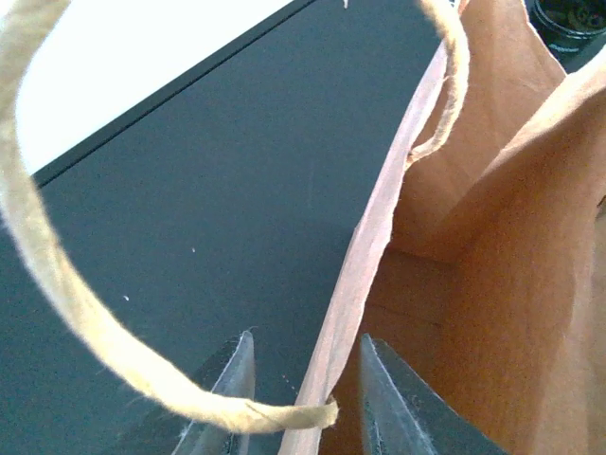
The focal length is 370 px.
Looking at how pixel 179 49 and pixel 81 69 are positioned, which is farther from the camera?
pixel 179 49

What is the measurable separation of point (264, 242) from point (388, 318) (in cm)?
15.6

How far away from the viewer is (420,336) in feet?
1.210

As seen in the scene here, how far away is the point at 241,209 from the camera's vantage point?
432 millimetres

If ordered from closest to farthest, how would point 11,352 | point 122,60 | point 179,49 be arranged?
point 11,352, point 122,60, point 179,49

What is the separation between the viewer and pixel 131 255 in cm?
41.3

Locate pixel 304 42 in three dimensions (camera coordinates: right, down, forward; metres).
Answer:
(0.000, -0.265, 0.522)

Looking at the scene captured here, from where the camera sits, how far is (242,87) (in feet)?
1.621

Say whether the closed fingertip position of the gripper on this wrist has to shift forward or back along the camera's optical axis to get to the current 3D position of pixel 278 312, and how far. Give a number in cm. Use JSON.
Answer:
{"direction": "forward", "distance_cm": 29.5}

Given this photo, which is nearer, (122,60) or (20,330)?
(20,330)

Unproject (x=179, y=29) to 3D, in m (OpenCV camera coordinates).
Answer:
(-0.158, -0.252, 0.465)

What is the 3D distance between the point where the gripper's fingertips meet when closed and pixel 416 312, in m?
0.307

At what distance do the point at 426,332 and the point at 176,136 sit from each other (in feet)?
1.222

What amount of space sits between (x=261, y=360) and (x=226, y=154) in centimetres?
24.6

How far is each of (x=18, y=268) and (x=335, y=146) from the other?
1.279 feet

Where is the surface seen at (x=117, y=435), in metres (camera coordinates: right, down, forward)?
(-0.178, 0.197, 0.351)

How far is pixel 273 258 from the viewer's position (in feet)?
1.349

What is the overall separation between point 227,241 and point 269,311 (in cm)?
9.2

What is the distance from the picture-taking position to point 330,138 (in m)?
0.465

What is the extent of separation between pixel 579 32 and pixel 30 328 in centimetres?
67.0

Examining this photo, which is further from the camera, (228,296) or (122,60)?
(122,60)

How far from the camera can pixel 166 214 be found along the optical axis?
0.430m

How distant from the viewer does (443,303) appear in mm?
378

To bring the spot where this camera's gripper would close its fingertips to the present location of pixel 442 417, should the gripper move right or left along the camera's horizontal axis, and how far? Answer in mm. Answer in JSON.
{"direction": "right", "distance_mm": 21}

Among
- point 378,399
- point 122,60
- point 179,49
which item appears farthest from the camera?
point 179,49

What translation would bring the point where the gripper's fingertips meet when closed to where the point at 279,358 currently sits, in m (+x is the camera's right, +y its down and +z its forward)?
(-0.025, 0.097, 0.279)

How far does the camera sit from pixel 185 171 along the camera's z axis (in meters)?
0.450
